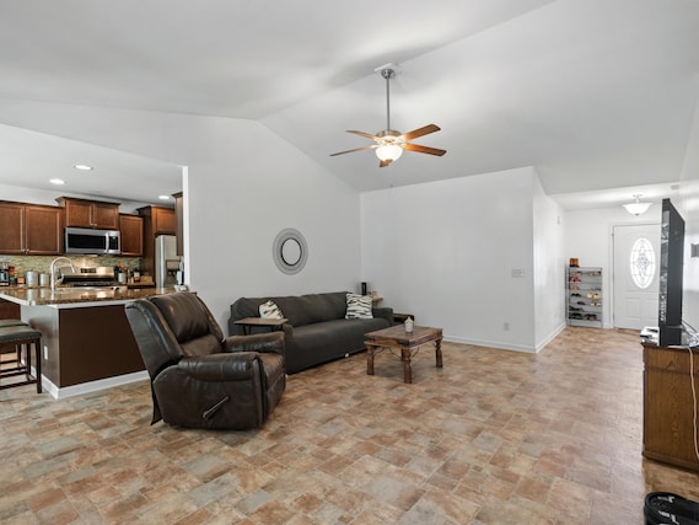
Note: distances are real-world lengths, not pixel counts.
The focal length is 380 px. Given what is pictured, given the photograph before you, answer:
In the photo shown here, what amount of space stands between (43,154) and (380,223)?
4.88m

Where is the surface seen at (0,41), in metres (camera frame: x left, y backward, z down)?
(2.23, -2.39, -1.41)

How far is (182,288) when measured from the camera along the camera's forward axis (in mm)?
4554

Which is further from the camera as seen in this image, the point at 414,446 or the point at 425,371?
the point at 425,371

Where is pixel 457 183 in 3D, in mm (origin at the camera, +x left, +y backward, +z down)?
(-1713, -6017, -1249)

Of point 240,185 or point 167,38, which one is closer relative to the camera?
point 167,38

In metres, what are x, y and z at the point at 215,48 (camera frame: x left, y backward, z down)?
(1.02, -2.85, -1.62)

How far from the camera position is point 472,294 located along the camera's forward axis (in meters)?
5.89

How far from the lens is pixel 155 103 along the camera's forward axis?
3.92 meters

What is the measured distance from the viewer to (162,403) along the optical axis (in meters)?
2.90

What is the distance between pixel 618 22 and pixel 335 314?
4.63 m

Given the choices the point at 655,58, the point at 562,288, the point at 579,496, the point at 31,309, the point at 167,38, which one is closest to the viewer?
the point at 579,496

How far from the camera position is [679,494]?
6.88 ft

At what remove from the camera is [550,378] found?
4.21 m

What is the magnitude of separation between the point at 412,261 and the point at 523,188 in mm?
2080

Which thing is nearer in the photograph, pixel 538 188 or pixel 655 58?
pixel 655 58

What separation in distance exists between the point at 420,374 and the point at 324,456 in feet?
6.80

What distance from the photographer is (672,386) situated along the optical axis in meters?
2.38

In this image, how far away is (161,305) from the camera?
302 centimetres

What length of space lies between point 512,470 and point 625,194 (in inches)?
228

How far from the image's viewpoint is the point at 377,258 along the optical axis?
6960mm

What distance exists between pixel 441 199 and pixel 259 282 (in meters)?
3.18

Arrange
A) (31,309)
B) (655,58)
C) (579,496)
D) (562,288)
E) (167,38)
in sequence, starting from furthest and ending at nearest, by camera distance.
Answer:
(562,288), (31,309), (655,58), (167,38), (579,496)
